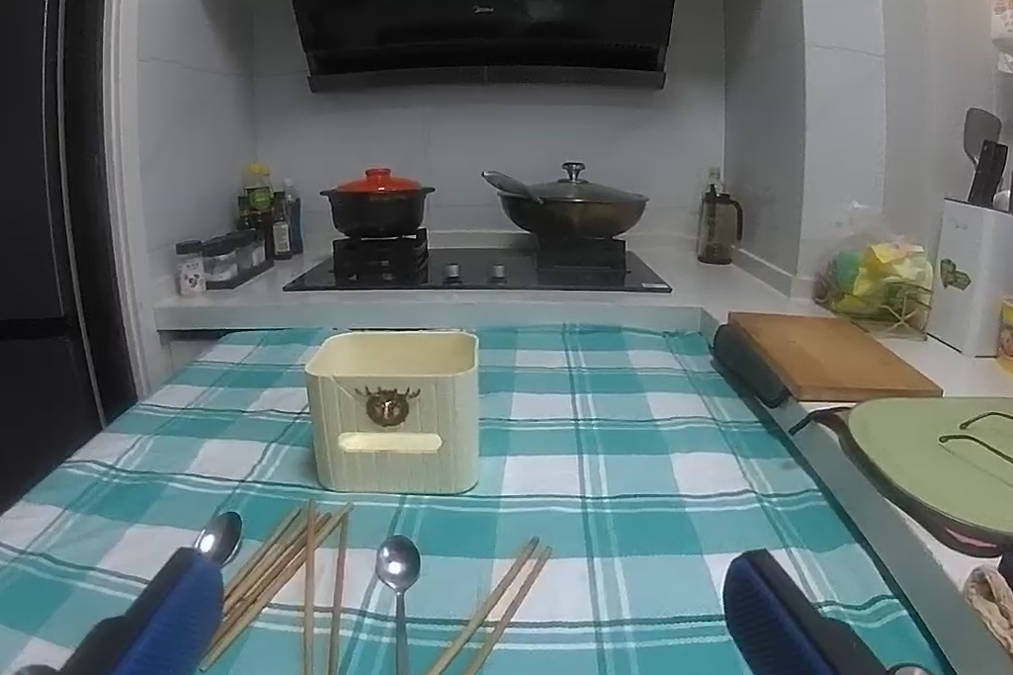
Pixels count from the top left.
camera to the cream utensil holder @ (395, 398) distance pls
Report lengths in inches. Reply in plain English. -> Measured from the camera, the cream utensil holder @ (395, 398) is 21.3 inches away.
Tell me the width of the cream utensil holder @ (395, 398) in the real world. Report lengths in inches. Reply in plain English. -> The estimated width of the cream utensil holder @ (395, 398) is 6.1 inches.
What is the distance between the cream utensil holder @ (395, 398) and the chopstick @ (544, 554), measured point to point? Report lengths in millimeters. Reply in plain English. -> distance from the cream utensil holder @ (395, 398) to the chopstick @ (544, 554) is roughly 188 millimeters
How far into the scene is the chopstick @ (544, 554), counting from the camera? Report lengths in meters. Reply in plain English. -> From the lens, the chopstick @ (544, 554) is about 0.486 meters away.
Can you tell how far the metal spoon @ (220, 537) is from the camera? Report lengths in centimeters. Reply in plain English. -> The metal spoon @ (220, 537) has a depth from the camera of 47.6 centimeters.
